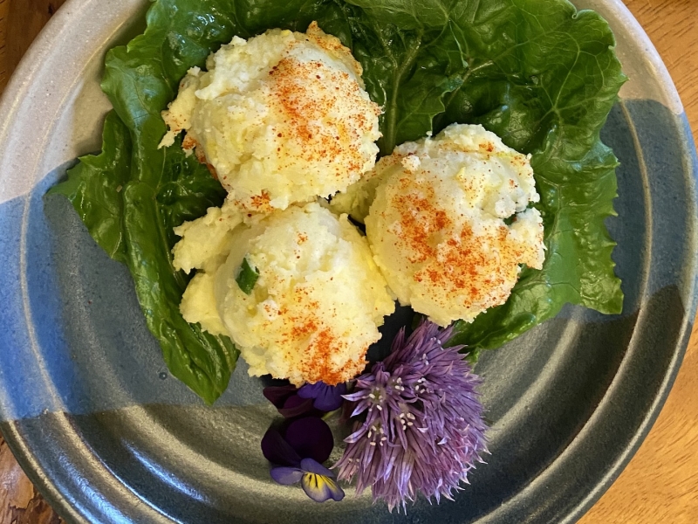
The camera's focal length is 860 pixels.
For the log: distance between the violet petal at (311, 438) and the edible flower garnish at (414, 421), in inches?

About 1.2 inches.

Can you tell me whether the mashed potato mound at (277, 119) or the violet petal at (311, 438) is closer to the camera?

The mashed potato mound.

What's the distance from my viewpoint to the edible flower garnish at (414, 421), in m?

About 0.229 meters.

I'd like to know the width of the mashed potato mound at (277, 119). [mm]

About 50 millimeters.

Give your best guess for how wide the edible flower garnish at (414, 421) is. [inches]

About 1.5 inches.

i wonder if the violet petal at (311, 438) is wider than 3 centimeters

No.

